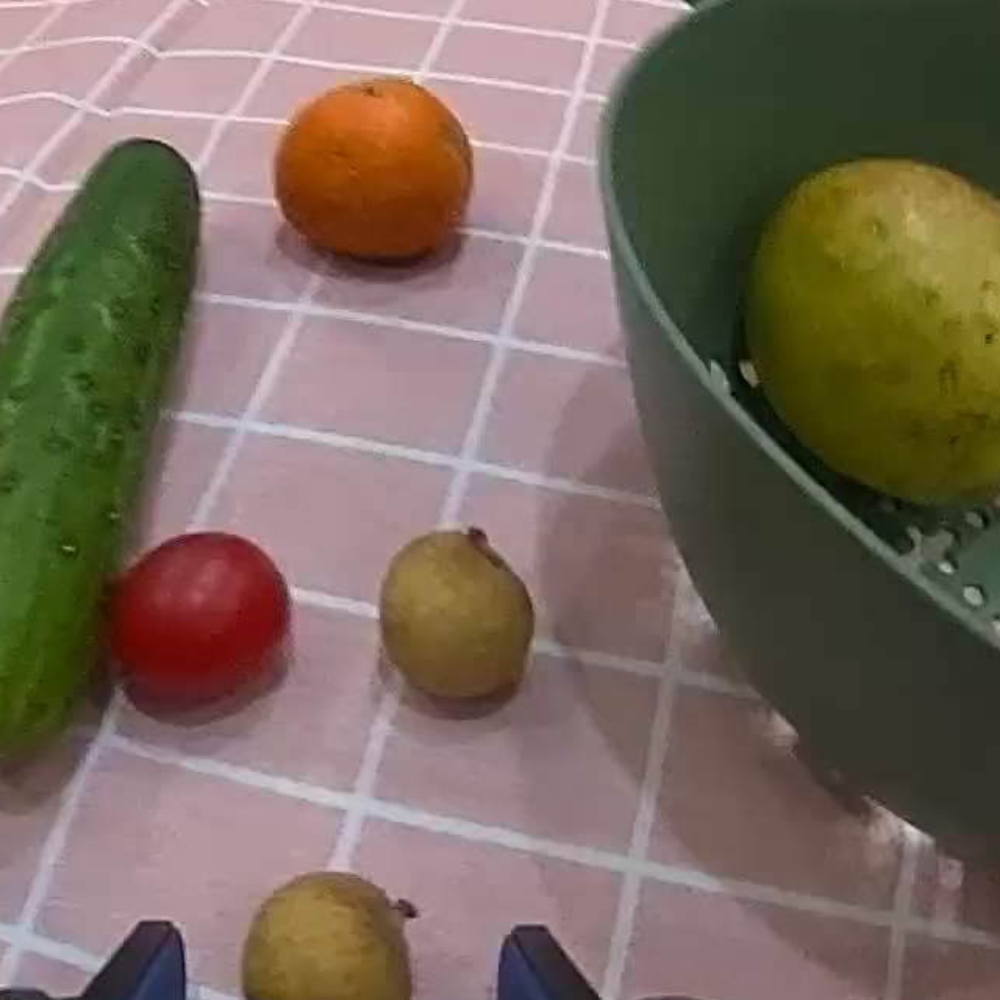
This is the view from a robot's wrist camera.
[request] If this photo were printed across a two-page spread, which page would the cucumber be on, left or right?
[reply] left
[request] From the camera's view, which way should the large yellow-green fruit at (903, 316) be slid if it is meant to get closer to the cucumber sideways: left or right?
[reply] left
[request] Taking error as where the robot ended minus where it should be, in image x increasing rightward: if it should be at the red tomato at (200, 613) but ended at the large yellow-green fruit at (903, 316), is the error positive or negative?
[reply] positive
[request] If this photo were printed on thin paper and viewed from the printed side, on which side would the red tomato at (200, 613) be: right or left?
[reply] left
